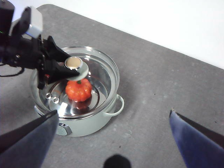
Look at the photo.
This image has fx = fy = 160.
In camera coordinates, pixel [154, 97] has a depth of 0.60 m.
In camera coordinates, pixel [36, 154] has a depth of 0.10 m.
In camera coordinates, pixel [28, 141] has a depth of 0.09 m.
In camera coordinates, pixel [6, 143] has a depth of 0.08 m.
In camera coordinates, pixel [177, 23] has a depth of 0.66 m.
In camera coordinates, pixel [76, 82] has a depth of 0.49 m.
